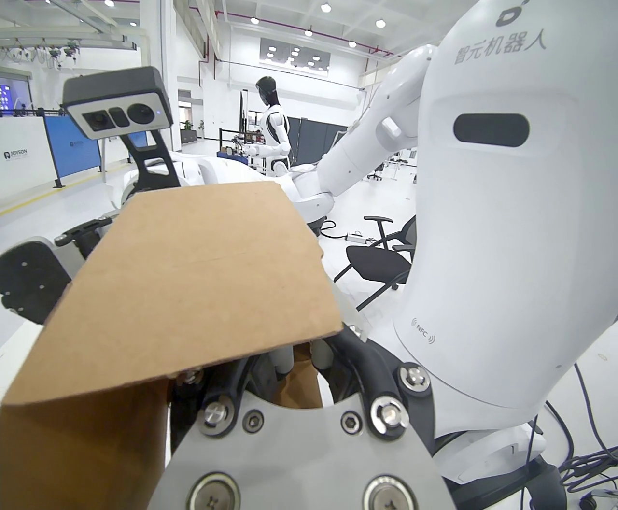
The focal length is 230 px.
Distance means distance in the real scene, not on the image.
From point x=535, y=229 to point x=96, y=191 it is 4.6 meters.
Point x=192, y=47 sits 5.5 meters from the camera.
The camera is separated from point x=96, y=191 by 3.3 meters.
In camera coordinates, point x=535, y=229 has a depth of 0.2 meters.
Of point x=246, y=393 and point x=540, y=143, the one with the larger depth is point x=540, y=143.
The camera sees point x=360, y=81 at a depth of 6.4 meters.
